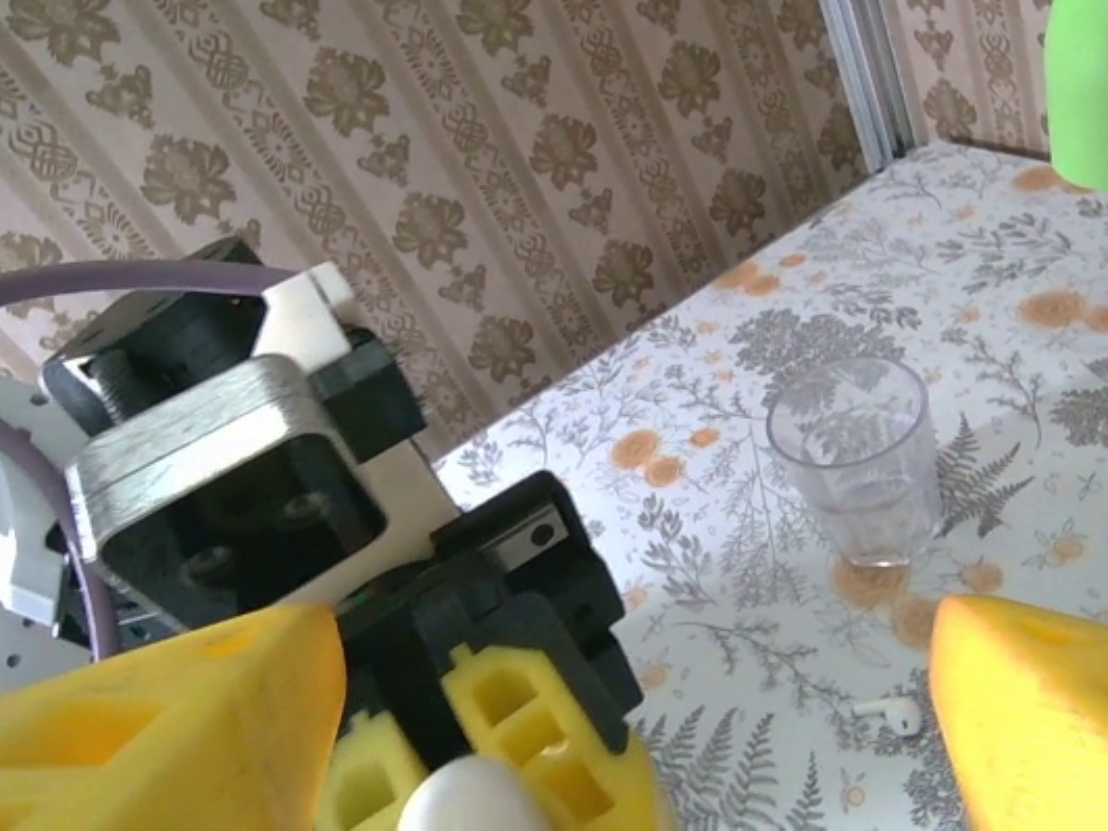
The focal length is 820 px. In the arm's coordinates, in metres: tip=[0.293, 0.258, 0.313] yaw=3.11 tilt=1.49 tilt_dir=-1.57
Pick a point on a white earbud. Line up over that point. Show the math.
White earbud: at (900, 711)
Where the gripper would land: below the picture
Gap right in the picture ≈ 0.016 m
Gap up in the picture ≈ 0.168 m
Picture right, in the arm's axes = (cos(yaw), sin(yaw)) = (cos(3.11), sin(3.11)) = (-1.000, 0.032)
Picture up, in the arm's axes = (-sin(yaw), cos(yaw)) = (-0.032, -1.000)
Move = gap right · picture right + gap up · picture up = 0.016 · (-1.000, 0.032) + 0.168 · (-0.032, -1.000) = (-0.021, -0.167) m
New position = tip + move = (0.293, 0.258) + (-0.021, -0.167) = (0.272, 0.091) m
Length of the move = √((-0.021)² + (-0.167)²) = 0.168 m
Already lined up (within 0.02 m)? 0.168 ≥ 0.02, so no
